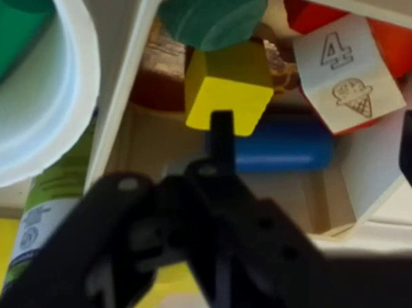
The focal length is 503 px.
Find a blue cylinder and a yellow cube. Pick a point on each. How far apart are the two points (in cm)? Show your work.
Blue cylinder: pixel (287, 144), depth ≈ 23.4 cm
Yellow cube: pixel (228, 98), depth ≈ 19.4 cm
Difference across the image ≈ 3.6 cm
Depth difference = 23.4 − 19.4 = 4.0 cm
Distance = √(difference across the image² + depth difference²) = √(3.6² + 4.0²) = 5.4 cm
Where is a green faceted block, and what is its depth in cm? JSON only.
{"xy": [214, 15], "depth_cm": 17.0}
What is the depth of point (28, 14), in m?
0.17
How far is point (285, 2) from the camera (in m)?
0.20
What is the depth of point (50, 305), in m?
0.08
